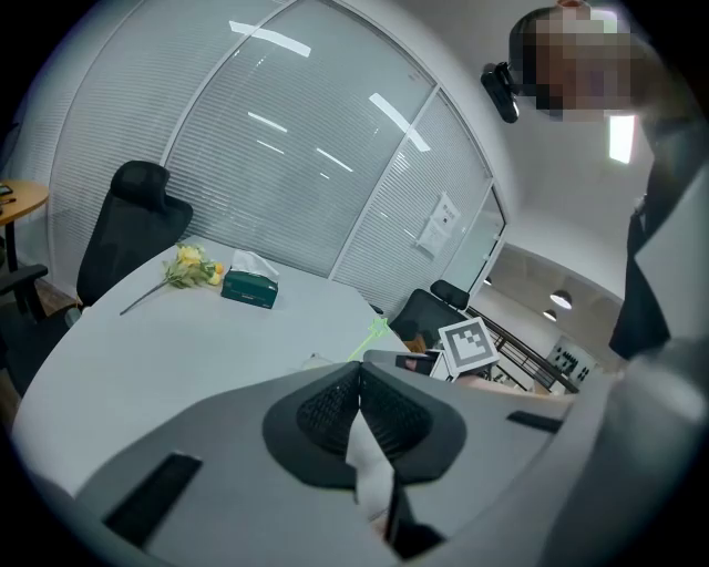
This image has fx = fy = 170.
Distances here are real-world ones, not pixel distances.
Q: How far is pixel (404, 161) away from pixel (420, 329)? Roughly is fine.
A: 1203 millimeters
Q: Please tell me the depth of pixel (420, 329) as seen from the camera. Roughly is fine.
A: 1225 millimeters
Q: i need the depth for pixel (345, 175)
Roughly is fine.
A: 829 millimeters
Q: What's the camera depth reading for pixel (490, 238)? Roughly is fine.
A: 1855 millimeters
